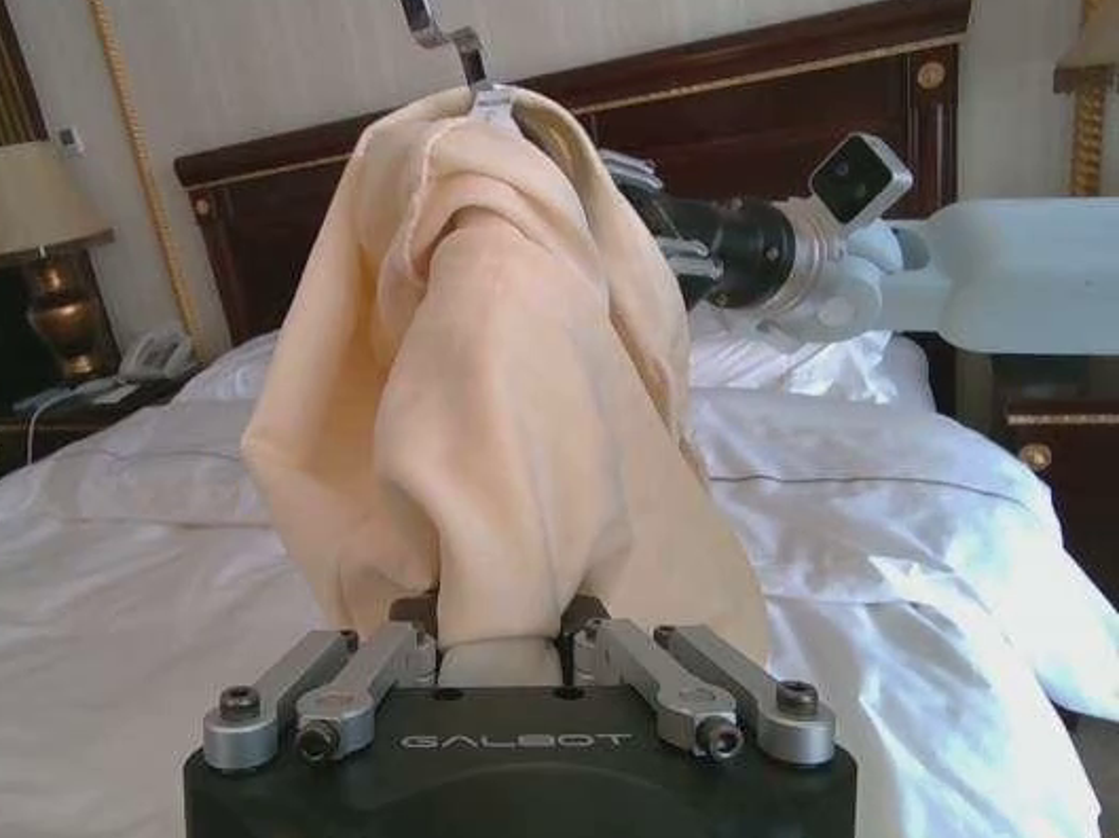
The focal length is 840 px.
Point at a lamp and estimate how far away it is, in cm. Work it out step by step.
Pixel: (34, 221)
Edge pixels: (34, 142), (41, 336)
Apparent size = sqrt((41 - 34)**2 + (336 - 142)**2) = 194 px
Physical size ~ 57.7 cm
Depth = focal length * physical size / apparent size = 840 * 57.7 / 194 = 249.8 cm
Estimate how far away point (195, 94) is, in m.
2.354
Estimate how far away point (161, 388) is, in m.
2.345
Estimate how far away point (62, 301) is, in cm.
256.8
